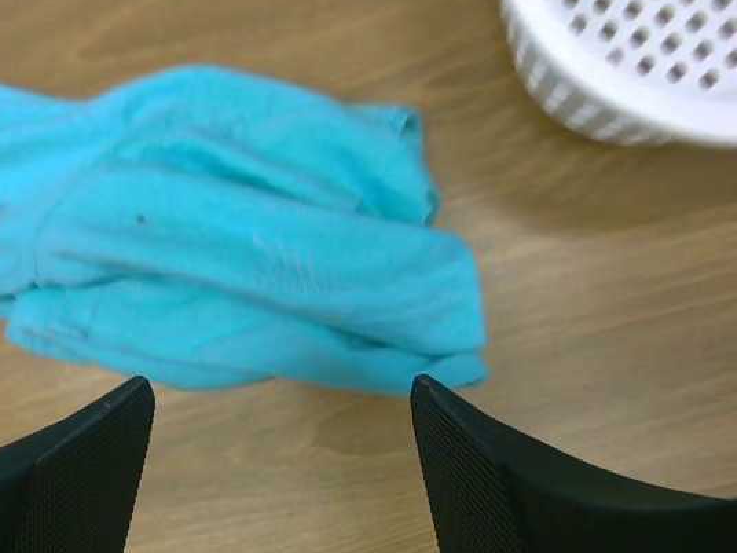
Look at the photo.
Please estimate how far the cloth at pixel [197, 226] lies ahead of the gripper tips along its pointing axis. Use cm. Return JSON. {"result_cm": 8.8}
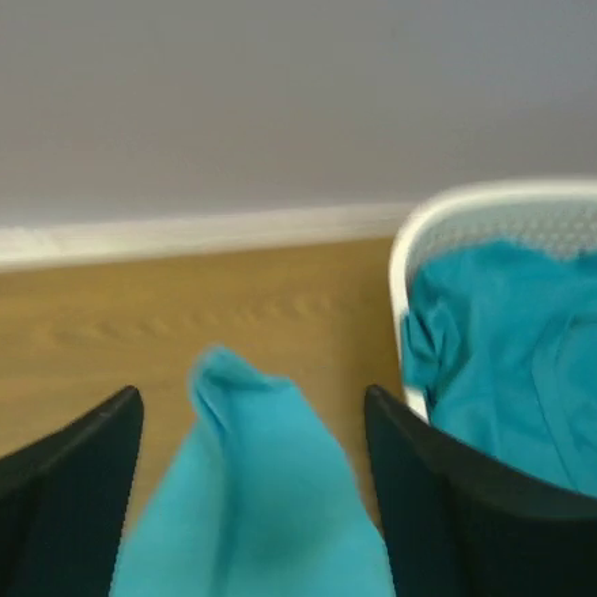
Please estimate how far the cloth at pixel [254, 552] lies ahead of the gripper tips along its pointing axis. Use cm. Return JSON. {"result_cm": 3.3}
